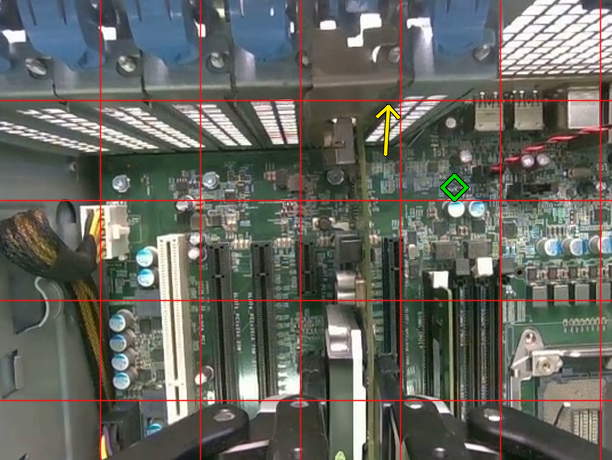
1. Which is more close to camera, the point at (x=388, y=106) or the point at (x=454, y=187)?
The point at (x=388, y=106).
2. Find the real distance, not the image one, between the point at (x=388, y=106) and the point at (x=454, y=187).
~9.7 centimeters.
